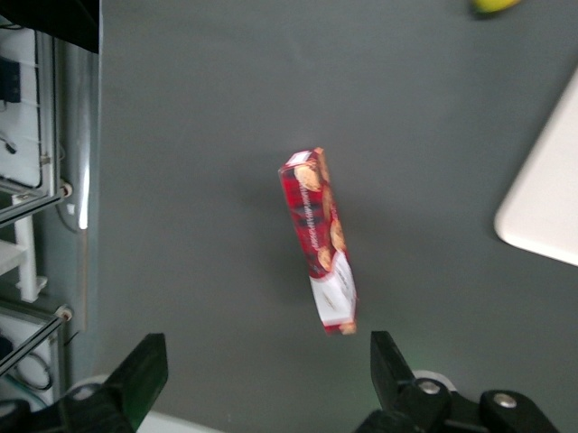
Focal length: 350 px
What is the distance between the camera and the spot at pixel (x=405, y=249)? Approximately 49.8 centimetres.
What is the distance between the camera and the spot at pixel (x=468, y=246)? Approximately 48.2 centimetres.
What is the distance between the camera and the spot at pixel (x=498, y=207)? Approximately 45.7 centimetres.
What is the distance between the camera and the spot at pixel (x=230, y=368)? Approximately 62.4 centimetres.
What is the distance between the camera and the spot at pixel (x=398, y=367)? Approximately 11.5 centimetres.
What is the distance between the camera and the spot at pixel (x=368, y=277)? Approximately 52.2 centimetres.
